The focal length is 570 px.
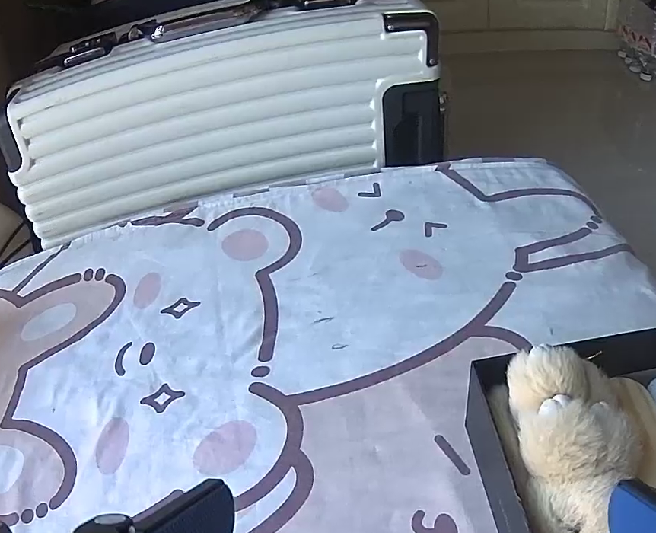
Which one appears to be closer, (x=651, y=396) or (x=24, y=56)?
(x=651, y=396)

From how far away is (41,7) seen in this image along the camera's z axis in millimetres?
641

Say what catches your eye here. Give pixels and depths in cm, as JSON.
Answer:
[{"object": "cloth-covered table", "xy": [286, 330], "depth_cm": 46.0}]

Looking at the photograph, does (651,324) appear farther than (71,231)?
No

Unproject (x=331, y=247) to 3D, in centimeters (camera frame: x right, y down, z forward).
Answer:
(0.3, -1.7, 53.0)

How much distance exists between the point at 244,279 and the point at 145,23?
1.078 ft

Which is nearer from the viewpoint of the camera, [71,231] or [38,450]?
[38,450]

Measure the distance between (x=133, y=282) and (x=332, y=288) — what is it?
19.8cm

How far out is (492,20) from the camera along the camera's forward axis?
48.53 inches

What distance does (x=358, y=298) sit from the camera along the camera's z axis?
477 mm

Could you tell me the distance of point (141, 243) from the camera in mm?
572

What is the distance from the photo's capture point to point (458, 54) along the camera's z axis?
4.168 feet

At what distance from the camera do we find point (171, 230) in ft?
1.899

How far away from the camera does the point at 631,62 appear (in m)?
1.200

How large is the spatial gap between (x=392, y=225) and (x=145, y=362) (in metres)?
0.257

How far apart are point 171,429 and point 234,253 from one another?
7.58 inches

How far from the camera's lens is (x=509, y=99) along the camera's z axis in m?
1.062

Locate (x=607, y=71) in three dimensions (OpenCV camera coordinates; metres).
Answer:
(0.619, -0.485, 1.171)
